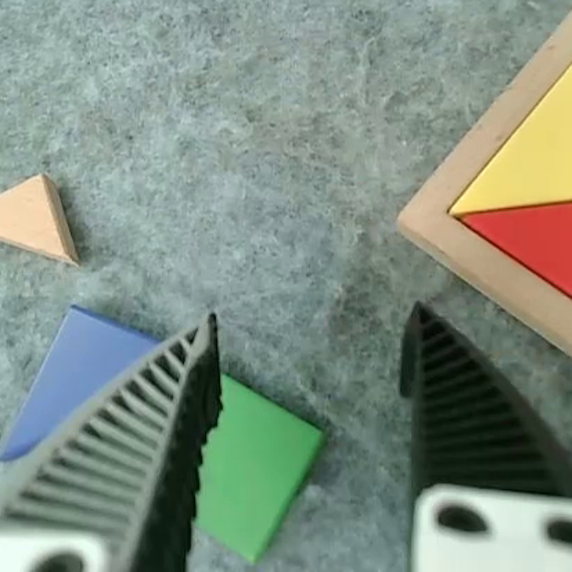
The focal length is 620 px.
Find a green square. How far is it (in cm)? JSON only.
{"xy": [252, 463], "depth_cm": 15.3}
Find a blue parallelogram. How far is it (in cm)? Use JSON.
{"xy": [72, 371], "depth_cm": 17.3}
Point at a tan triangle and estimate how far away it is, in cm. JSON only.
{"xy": [22, 219], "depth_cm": 19.6}
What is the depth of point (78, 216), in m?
0.20
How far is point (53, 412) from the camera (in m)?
0.17
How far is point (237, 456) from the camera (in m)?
0.15
